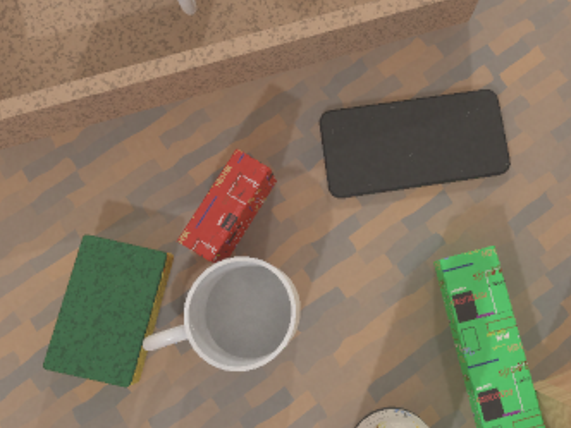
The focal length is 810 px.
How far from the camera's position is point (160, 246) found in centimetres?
66.6

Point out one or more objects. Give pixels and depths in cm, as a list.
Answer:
- box [499,382]: 60.1 cm

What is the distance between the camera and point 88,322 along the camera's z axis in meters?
0.630

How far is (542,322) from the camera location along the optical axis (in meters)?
0.641

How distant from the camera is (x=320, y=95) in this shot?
2.198ft

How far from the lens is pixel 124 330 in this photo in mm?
628

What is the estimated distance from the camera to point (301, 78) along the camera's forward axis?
67.2 cm

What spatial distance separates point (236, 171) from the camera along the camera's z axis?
1.963 feet
